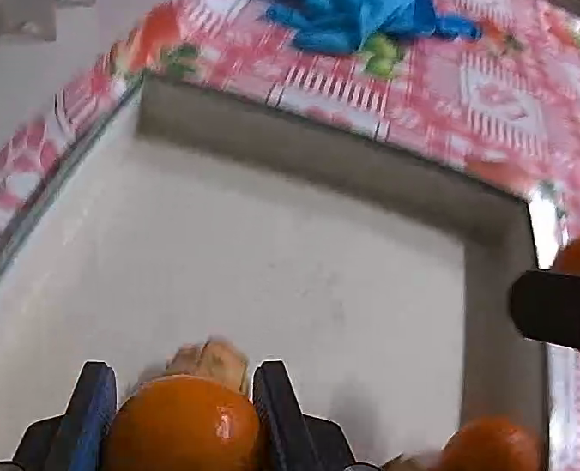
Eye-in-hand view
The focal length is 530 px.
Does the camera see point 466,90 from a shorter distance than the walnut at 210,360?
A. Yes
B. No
B. No
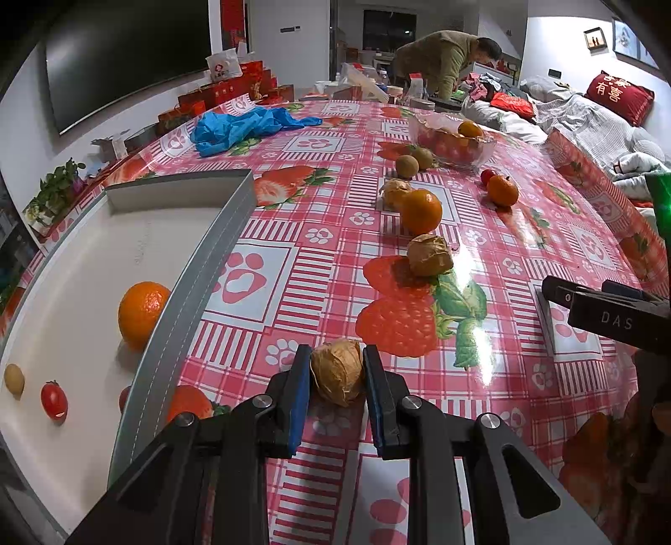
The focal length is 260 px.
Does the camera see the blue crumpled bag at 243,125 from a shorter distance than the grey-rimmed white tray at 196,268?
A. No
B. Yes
A. No
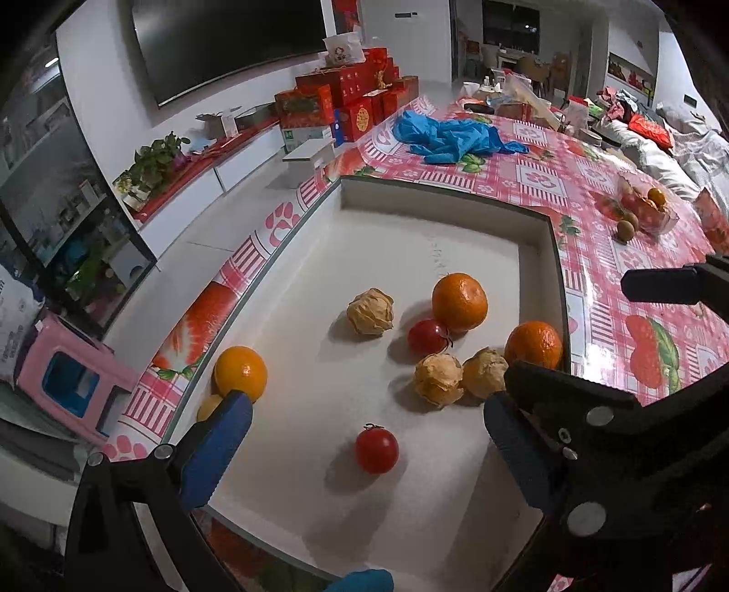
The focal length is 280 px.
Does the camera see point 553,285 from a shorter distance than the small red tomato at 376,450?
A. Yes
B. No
B. No
